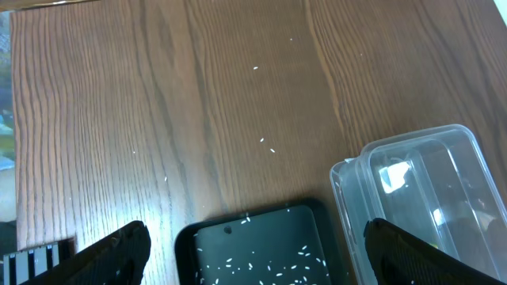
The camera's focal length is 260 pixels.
What's the forward offset of the black tray at [261, 240] from the fingertips along the tool axis? Round it.
17 cm
Say the move that gets the fingers lined up with the black tray at [261, 240]. Round it.
1 cm to the right; 19 cm down
